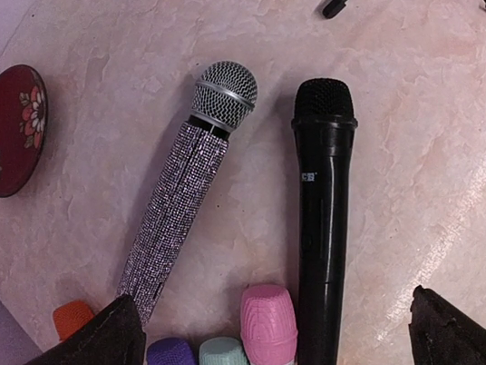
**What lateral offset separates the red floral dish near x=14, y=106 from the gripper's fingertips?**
left: 316 mm

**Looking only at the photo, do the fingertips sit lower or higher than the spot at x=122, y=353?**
higher

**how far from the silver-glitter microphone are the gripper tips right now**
167 mm

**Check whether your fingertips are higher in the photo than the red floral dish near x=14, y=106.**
no

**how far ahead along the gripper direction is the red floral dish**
235 mm

